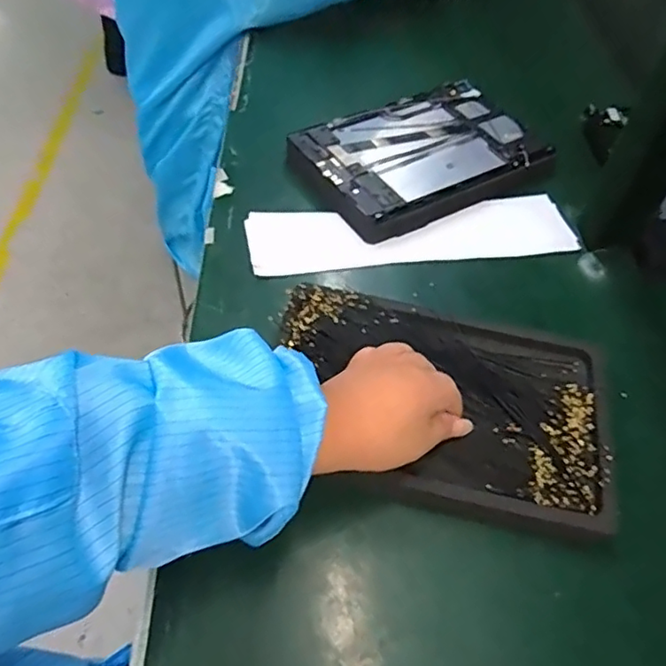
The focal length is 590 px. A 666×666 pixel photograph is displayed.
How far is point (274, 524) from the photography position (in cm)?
31.3

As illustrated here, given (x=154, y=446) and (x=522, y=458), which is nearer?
(x=154, y=446)

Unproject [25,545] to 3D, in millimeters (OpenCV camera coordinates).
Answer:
(-111, 77, 213)

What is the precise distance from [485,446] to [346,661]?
0.161m

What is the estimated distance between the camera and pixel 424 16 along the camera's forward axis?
1.040m

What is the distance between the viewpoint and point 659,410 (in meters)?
0.481

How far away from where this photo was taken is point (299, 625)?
346 mm

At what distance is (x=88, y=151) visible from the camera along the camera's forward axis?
6.023 ft

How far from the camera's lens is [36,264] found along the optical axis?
163.6 cm

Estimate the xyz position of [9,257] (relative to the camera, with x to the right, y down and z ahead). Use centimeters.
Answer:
(-92.8, -21.7, 169.0)

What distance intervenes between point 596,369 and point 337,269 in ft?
0.738

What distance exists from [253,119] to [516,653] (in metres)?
1.014

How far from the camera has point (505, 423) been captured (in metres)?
0.417

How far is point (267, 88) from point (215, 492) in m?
0.950

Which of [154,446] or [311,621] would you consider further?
[311,621]

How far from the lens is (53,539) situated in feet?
0.734

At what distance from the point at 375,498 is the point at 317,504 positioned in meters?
0.038

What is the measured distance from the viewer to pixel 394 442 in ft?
1.161

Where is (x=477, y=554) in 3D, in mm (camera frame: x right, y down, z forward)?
(92, 140, 373)

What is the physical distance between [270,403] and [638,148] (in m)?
0.376

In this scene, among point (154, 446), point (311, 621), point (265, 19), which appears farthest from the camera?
point (265, 19)

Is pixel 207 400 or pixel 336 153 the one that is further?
pixel 336 153

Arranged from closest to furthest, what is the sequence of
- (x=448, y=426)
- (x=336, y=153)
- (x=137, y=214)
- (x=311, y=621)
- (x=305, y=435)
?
(x=305, y=435), (x=311, y=621), (x=448, y=426), (x=336, y=153), (x=137, y=214)
